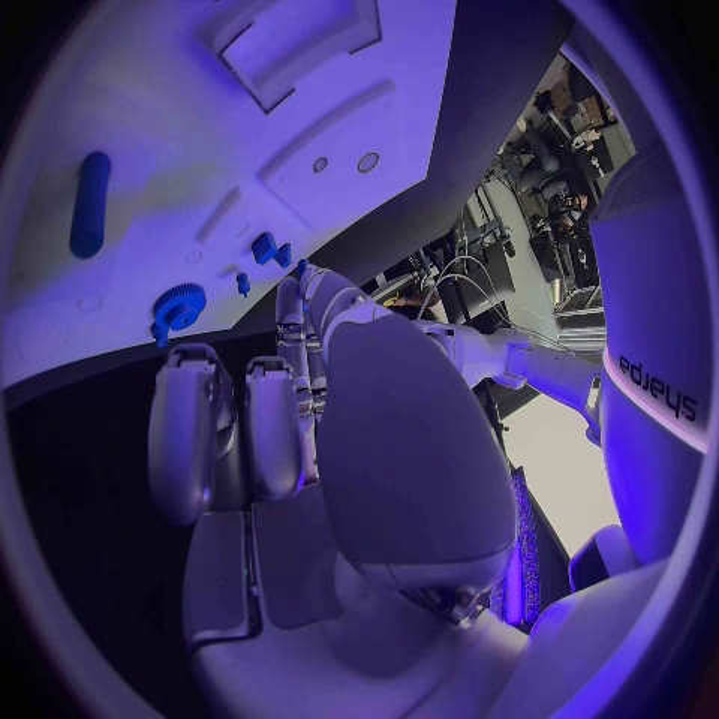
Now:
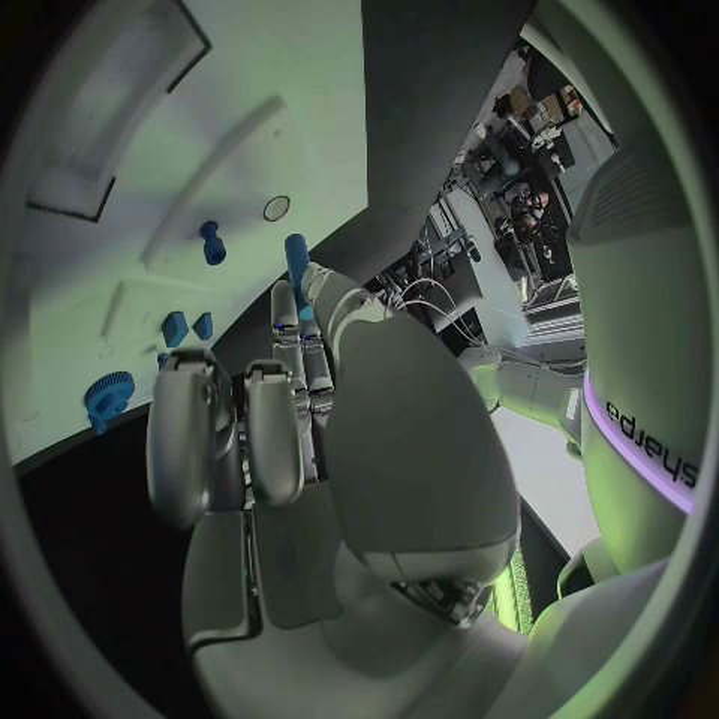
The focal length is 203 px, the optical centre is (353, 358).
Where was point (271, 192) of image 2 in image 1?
[368, 149]
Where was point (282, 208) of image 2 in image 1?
[371, 163]
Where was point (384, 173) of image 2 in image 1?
[443, 152]
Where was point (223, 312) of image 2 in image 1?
[301, 246]
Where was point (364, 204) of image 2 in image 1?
[424, 176]
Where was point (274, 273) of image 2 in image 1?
[345, 222]
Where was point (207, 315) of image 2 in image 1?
[288, 245]
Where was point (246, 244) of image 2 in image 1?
[340, 187]
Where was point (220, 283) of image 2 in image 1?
[309, 218]
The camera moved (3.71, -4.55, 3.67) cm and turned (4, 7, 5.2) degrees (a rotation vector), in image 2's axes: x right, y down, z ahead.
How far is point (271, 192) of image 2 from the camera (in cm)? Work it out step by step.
Match in image 1: (368, 149)
Lens distortion: too large to triangulate
Depth by eye ≈ 11.0 cm
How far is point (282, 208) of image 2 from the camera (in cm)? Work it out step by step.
Match in image 1: (371, 163)
Lens distortion: too large to triangulate
Depth by eye ≈ 13.0 cm
